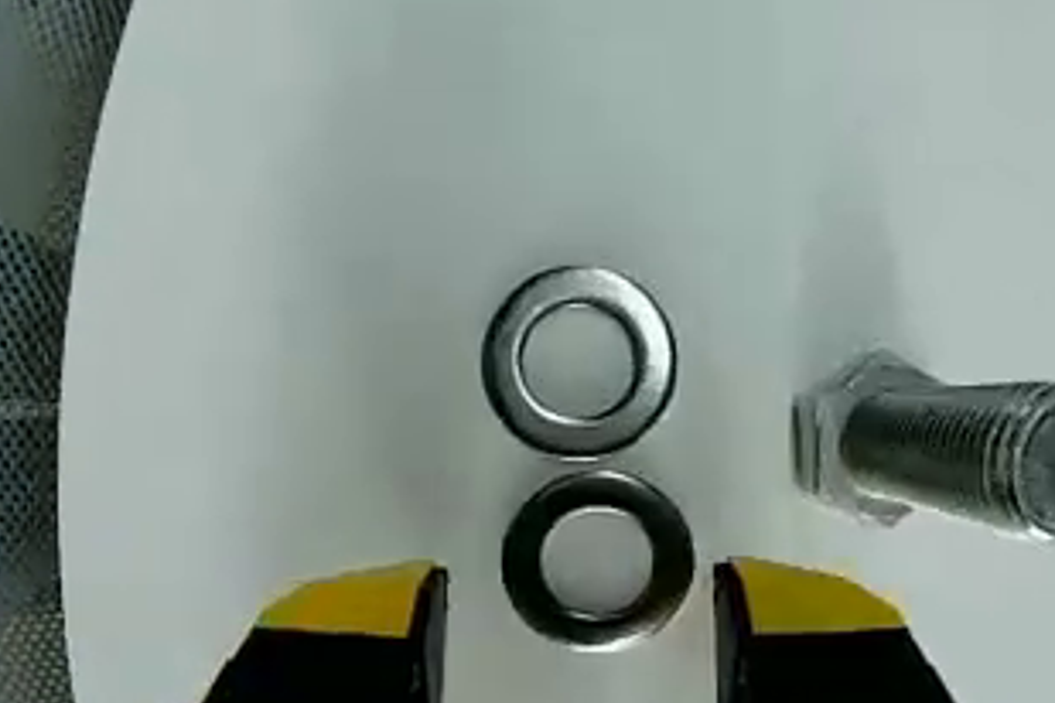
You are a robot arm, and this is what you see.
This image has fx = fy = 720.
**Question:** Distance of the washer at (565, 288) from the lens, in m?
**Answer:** 0.140

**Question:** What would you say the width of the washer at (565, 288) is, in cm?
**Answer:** 3.7

